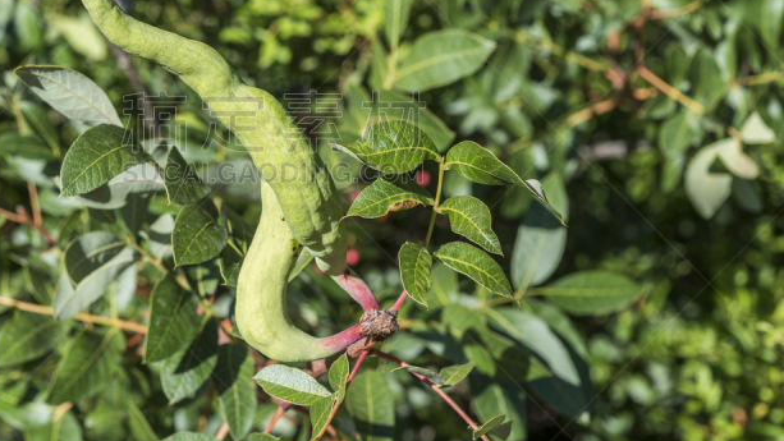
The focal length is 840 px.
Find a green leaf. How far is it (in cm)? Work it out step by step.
Pixel: (490, 170)
Edges: (449, 151), (563, 219)
Size in the image = sqrt((563 - 449)**2 + (219 - 151)**2) = 133 px
Real size ~ 4.0 cm
Depth = focal length * real size / size in the image = 840 * 4.0 / 133 = 25.3 cm
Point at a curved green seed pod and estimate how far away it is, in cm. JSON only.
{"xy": [280, 182], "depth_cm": 23.8}
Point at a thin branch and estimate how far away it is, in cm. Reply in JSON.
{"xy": [40, 307], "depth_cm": 33.7}
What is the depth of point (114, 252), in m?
0.299
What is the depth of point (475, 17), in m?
0.412
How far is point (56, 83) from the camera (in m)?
0.274
